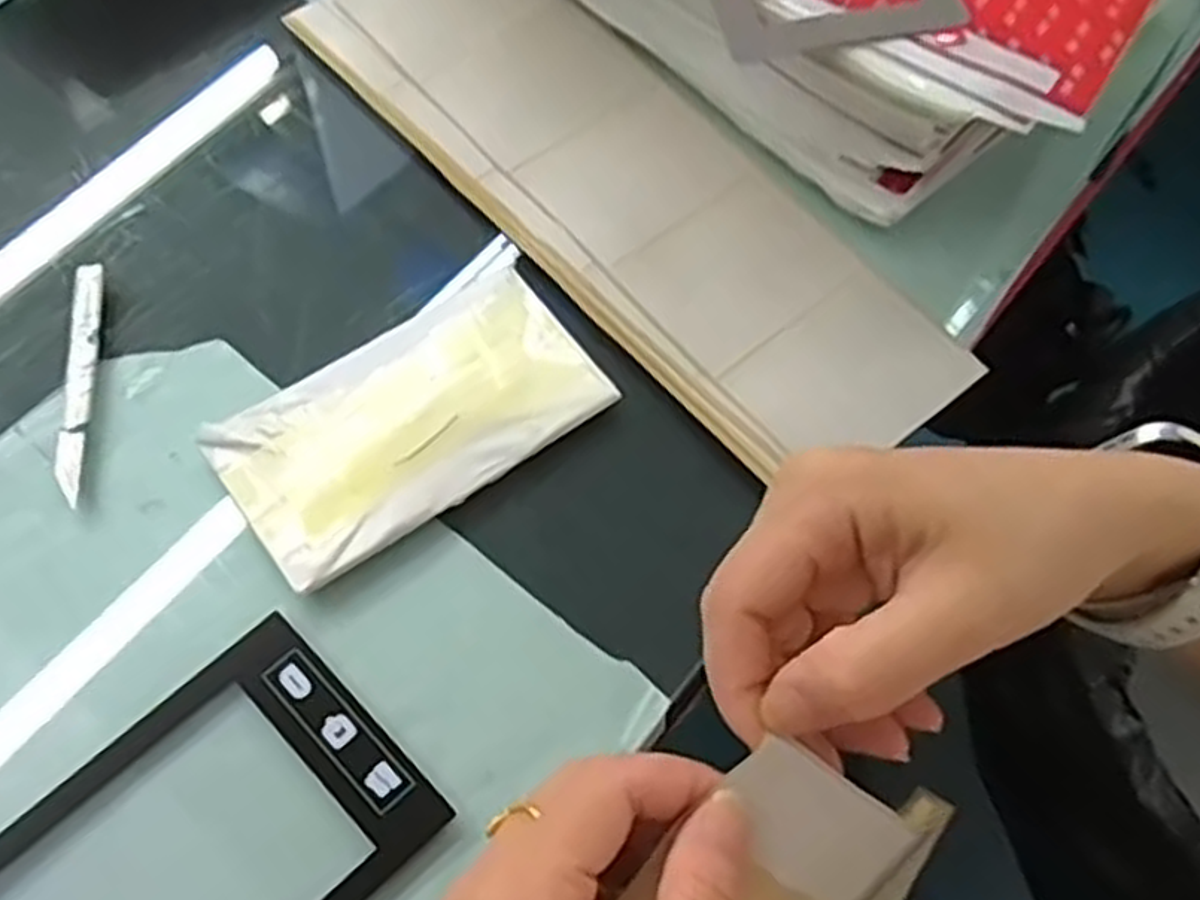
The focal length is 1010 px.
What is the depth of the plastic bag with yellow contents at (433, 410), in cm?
39.9
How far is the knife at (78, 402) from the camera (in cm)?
40.6
